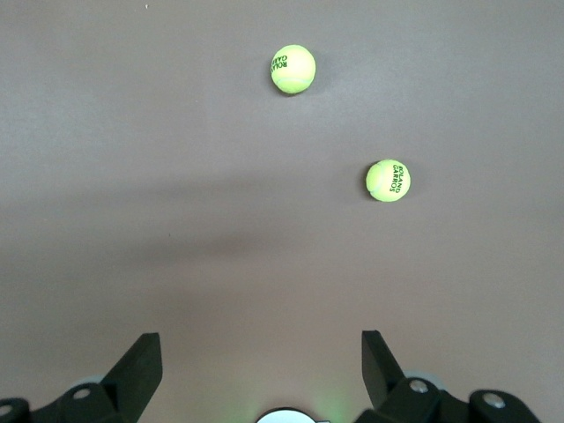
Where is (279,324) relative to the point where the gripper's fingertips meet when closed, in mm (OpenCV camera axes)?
(2, 156, 493)

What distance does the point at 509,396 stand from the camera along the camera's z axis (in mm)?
97

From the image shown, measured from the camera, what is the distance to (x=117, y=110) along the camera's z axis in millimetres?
561

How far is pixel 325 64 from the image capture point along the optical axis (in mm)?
545

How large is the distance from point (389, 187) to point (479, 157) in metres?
0.185

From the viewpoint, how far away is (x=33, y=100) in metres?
0.557

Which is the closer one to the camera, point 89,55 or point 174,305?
point 89,55

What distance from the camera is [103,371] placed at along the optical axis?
68.2 cm

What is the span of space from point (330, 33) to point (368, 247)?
0.365 metres

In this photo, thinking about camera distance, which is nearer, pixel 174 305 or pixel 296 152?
pixel 296 152

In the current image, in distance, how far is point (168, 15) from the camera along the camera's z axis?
1.731 ft

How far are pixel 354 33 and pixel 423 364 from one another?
62.8 cm

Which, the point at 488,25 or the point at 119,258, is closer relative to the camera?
the point at 488,25

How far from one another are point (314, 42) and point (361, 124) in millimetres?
150

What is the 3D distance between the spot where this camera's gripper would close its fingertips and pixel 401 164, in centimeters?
45.0

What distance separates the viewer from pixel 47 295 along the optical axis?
2.102 ft

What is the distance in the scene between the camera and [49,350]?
2.193 feet

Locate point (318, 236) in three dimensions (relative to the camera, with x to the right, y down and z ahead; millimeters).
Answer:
(62, 43, 614)

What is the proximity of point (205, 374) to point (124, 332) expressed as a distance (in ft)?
0.593

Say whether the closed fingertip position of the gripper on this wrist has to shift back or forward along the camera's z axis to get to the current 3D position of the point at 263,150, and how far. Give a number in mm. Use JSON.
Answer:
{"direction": "forward", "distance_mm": 414}

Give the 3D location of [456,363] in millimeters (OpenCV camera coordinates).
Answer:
(346, 302, 678)

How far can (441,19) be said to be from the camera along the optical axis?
0.529 meters

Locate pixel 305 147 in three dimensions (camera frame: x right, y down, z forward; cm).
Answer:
(3.6, -11.0, 57.7)

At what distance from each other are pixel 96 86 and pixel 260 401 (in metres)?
0.666

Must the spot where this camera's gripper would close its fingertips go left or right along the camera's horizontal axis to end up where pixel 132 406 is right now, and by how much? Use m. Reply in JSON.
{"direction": "left", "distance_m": 0.044}
